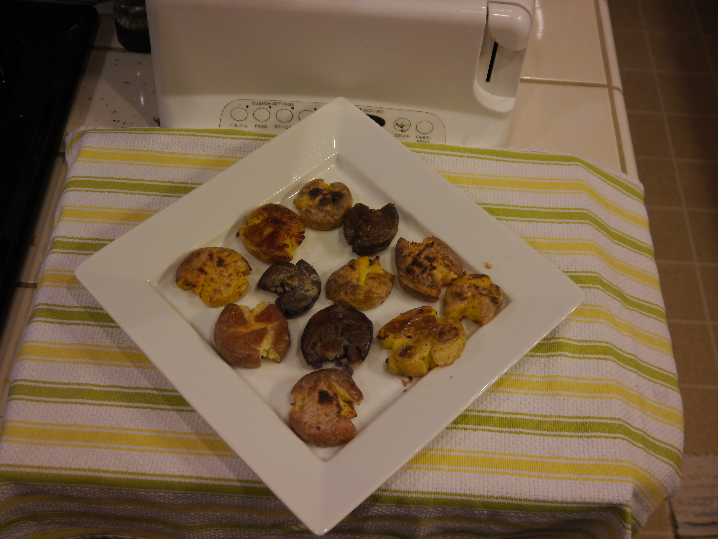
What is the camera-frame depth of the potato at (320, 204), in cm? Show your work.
Edge pixels: (294, 203), (352, 203)
Actual size parallel to the image plane ≈ 5.3 cm
Size in the image = 352 - 294 = 58 px
Focal length ≈ 950 px
Distance from the camera = focal length × actual size / size in the image = 950 × 5.3 / 58 = 86.8 cm
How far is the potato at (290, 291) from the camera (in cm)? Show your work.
Edge pixels: (269, 266), (310, 307)
Actual size parallel to the image plane ≈ 5.0 cm
Size in the image = √((310 - 269)² + (307 - 266)²) = 58 px
Distance from the camera = focal length × actual size / size in the image = 950 × 5.0 / 58 = 81.9 cm
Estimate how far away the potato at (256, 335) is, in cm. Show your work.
Edge pixels: (213, 334), (289, 334)
Actual size parallel to the image plane ≈ 6.3 cm
Size in the image = 289 - 213 = 76 px
Distance from the camera = focal length × actual size / size in the image = 950 × 6.3 / 76 = 78.8 cm
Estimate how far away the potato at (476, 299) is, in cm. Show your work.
Edge pixels: (443, 300), (502, 300)
Actual size parallel to the image plane ≈ 5.1 cm
Size in the image = 502 - 443 = 59 px
Distance from the camera = focal length × actual size / size in the image = 950 × 5.1 / 59 = 82.1 cm
